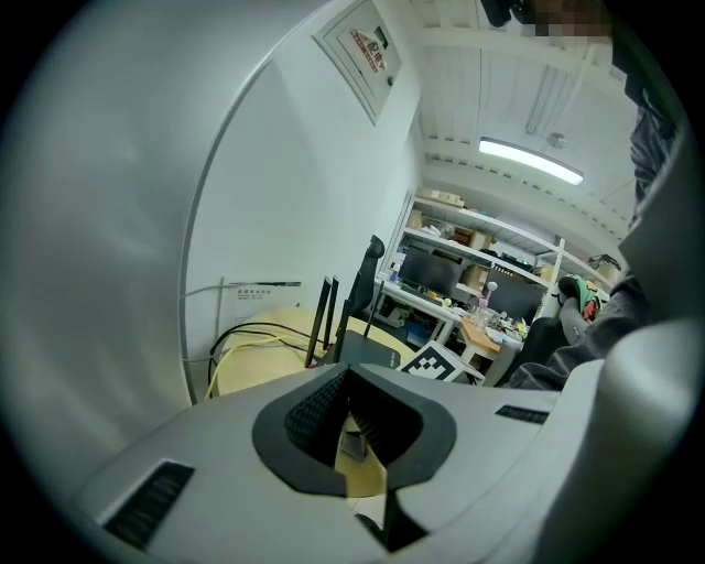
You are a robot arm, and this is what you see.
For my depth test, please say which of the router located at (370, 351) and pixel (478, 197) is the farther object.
pixel (478, 197)

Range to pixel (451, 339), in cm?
221.4 cm

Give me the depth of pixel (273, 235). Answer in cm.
47.5 cm

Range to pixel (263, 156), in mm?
344 mm

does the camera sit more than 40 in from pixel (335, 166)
nope

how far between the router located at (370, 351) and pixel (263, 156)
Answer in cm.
58.1 cm

